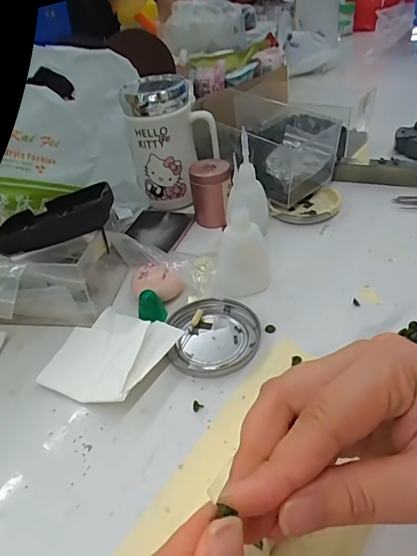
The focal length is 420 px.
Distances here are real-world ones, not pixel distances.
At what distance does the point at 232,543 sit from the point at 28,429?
221 mm

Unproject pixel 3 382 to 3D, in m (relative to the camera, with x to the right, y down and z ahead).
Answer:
(-0.162, 0.083, 0.336)

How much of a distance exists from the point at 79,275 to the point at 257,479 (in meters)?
0.24

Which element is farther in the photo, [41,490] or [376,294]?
[376,294]

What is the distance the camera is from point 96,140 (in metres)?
0.53

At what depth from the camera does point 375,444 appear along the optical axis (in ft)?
0.53

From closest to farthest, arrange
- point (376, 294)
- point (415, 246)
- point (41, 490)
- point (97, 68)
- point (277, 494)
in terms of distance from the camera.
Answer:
point (277, 494) → point (41, 490) → point (376, 294) → point (415, 246) → point (97, 68)

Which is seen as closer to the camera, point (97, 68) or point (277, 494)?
point (277, 494)

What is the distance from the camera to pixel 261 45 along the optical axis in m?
0.68

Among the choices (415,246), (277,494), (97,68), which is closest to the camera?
(277,494)

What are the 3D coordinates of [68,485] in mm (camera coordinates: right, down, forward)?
(-88, 130, 265)

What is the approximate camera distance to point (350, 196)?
485 millimetres

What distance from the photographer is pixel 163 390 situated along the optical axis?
1.027 feet

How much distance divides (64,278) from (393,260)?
30.0 cm

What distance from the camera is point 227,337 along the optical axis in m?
0.34

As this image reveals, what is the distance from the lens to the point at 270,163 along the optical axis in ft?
1.59

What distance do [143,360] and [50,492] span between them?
0.10 metres

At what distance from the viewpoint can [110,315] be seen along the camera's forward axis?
37.2 cm

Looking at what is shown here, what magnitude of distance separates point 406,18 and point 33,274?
1.09 meters

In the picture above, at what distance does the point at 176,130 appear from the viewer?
46.4 cm

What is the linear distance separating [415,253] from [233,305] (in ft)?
0.61

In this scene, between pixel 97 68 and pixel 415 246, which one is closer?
pixel 415 246

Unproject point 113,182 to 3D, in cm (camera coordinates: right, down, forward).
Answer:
(-11.9, -12.0, 52.8)
